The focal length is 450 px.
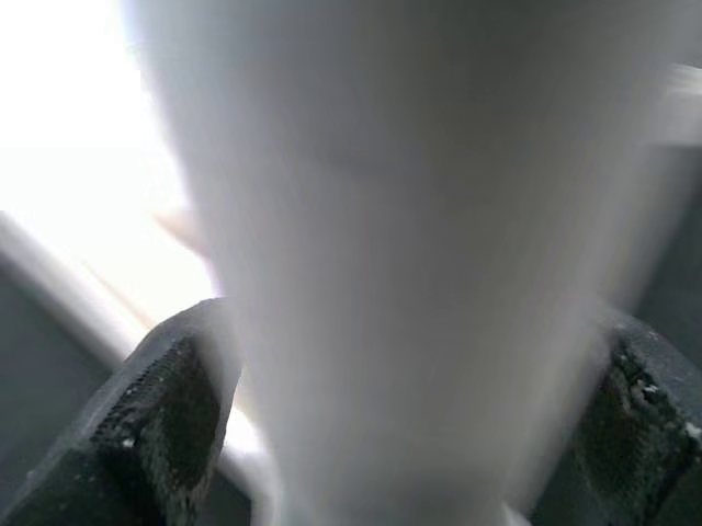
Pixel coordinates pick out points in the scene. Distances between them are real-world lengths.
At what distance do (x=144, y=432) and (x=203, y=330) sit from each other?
16 mm

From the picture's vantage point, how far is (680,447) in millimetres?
62

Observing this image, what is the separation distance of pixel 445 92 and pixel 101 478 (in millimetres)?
62

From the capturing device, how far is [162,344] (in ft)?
0.231

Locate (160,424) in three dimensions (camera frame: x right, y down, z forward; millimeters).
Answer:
(-28, 24, 65)

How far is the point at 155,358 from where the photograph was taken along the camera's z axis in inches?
2.67

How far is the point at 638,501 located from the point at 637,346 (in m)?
0.024

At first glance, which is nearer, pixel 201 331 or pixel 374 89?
pixel 374 89

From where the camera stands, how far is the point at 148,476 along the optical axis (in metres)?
0.064

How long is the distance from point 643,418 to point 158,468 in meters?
0.072

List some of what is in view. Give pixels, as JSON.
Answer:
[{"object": "leg", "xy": [406, 275]}]

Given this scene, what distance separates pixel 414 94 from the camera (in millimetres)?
40

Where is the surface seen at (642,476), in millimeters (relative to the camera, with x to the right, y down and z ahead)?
(43, 32, 67)

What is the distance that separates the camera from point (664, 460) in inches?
2.47

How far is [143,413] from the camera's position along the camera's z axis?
0.202 feet

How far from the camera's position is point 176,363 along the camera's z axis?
2.69 inches

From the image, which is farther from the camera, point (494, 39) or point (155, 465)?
point (155, 465)
